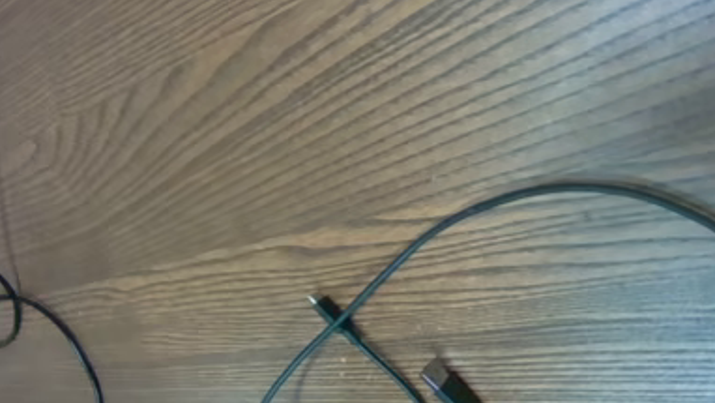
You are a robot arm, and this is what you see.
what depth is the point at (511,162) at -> 287 mm
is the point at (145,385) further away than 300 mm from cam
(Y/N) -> Y
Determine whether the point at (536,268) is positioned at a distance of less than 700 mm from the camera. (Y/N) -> Y
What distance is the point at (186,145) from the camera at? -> 404 mm
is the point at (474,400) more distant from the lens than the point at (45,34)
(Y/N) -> N
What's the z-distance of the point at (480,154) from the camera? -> 295 mm
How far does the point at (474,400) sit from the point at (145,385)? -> 300 mm
